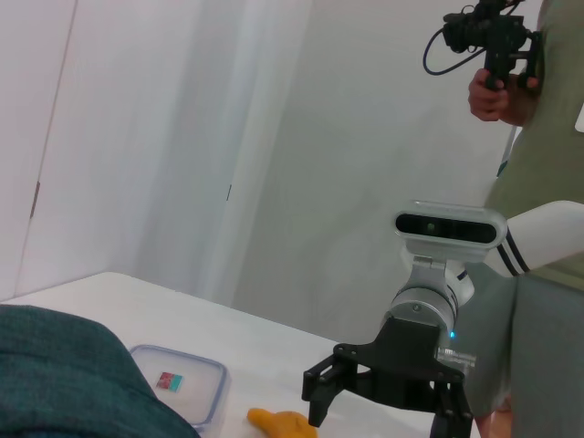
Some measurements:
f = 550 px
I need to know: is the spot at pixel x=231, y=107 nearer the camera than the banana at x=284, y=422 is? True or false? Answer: False
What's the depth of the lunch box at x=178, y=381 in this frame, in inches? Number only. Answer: 22.3
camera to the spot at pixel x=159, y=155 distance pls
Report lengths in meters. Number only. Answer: 0.928
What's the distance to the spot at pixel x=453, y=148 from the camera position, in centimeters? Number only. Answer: 162.2
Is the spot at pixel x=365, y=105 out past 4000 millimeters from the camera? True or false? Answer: False
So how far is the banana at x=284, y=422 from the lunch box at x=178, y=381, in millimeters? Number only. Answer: 122
